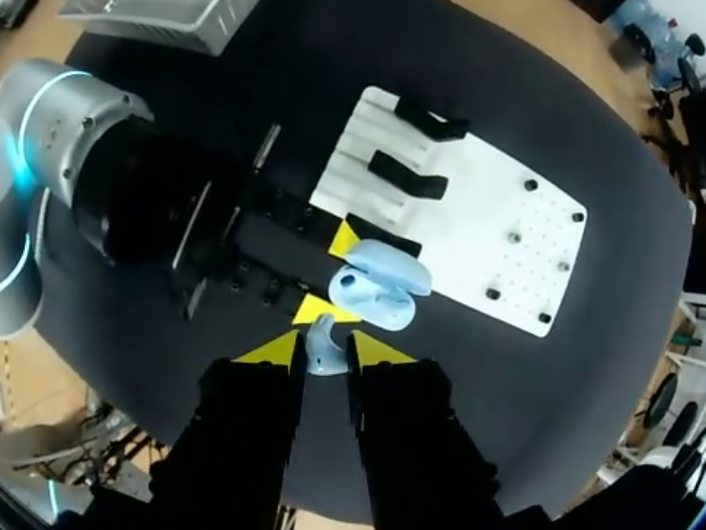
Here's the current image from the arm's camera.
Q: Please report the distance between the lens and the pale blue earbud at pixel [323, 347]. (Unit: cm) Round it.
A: 11 centimeters
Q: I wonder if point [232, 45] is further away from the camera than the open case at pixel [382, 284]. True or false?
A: true
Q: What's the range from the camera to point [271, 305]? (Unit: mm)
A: 174 millimeters
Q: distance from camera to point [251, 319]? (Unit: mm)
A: 287 millimeters
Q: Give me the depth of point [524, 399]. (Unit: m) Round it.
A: 0.31 meters
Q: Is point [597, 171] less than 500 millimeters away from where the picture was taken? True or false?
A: true
